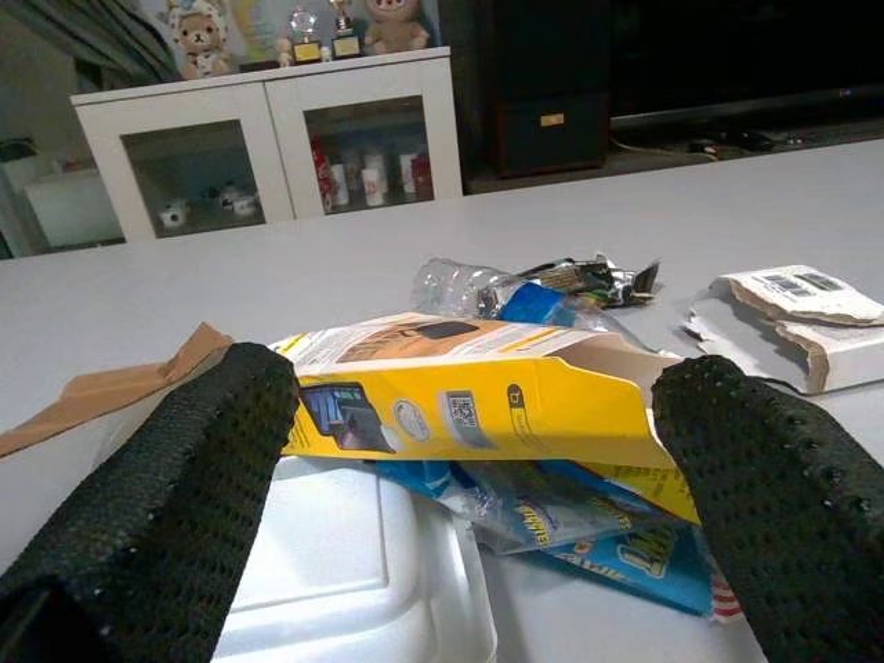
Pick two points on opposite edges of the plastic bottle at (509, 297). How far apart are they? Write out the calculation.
Real size ≈ 10.7 cm
Opposite edges: (413, 282), (607, 314)
Size in pixels = √((607 − 413)² + (314 − 282)²) = 197 px
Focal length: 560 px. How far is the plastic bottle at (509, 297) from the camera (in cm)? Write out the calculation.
Depth = focal length × real size / size in pixels = 560 × 10.7 / 197 = 30.4 cm
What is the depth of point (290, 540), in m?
0.179
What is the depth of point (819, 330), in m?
0.281
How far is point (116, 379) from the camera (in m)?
0.349
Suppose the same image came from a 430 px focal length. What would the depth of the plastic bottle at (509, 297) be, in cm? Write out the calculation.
Depth = focal length × real size / size in pixels = 430 × 10.7 / 197 = 23.4 cm
